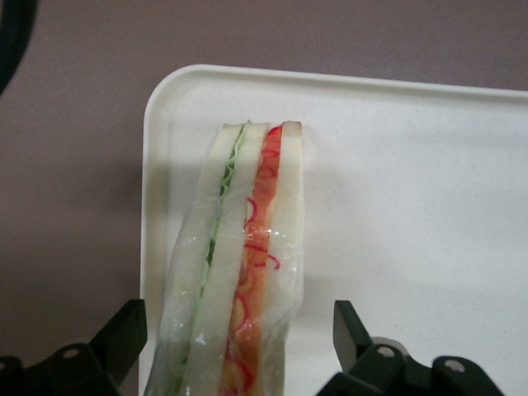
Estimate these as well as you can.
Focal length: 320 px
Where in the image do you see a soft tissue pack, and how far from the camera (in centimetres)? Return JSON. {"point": null, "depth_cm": null}
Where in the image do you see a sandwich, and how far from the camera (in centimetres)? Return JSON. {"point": [239, 265], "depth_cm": 13.3}
